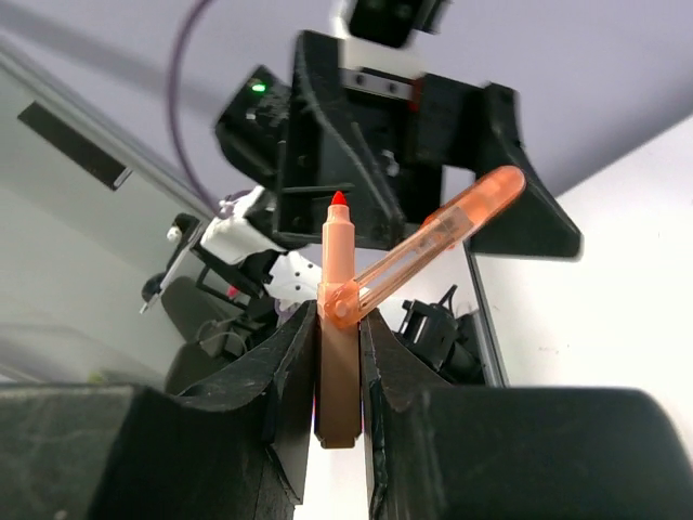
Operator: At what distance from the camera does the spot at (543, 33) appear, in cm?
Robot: It's roughly 60.9 cm from the lens.
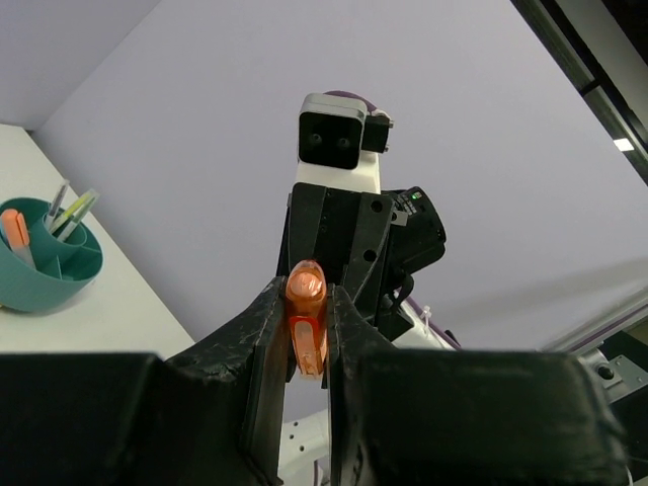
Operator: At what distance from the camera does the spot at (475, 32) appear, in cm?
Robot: It's roughly 69.8 cm from the lens.
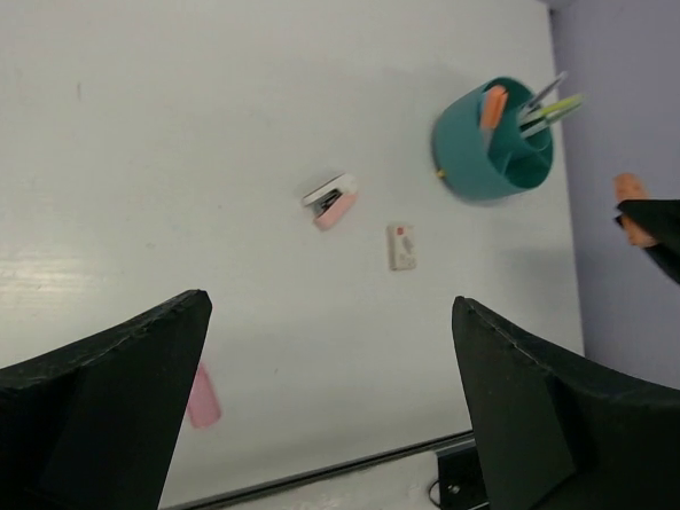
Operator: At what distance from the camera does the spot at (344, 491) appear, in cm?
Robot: It's roughly 49.0 cm from the lens.
